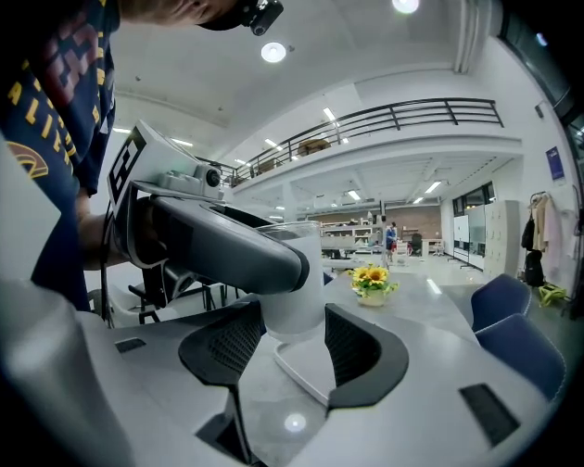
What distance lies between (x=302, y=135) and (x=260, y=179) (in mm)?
1706

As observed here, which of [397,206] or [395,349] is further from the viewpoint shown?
[397,206]

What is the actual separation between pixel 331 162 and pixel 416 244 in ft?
18.711

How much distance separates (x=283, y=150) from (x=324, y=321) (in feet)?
14.388

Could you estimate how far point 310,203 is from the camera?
14.113 ft

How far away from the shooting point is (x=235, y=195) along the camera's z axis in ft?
15.582

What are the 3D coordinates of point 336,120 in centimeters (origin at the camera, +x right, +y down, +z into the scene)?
(107.6, -276.0, 280.8)

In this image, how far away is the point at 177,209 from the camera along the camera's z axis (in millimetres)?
60

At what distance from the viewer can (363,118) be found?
2483 millimetres

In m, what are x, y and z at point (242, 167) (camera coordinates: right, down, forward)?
(-1.862, -2.501, 4.824)

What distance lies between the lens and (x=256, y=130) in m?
4.280

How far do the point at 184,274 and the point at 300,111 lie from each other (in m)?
5.064

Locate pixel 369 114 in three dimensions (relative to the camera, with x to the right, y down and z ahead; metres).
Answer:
(1.769, -2.734, 2.392)

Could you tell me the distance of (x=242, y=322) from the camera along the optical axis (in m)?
0.078

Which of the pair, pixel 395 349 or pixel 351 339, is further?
pixel 351 339

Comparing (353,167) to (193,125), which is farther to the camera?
(193,125)

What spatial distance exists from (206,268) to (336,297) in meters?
0.740

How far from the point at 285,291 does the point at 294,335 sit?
6.1 cm

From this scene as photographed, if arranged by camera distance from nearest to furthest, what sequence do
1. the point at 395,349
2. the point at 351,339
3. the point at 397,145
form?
the point at 395,349, the point at 351,339, the point at 397,145

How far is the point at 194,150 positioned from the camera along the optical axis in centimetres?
477.9

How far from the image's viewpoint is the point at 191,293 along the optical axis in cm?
256.6

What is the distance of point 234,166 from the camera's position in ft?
17.238

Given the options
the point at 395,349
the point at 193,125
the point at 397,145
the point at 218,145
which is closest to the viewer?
the point at 395,349
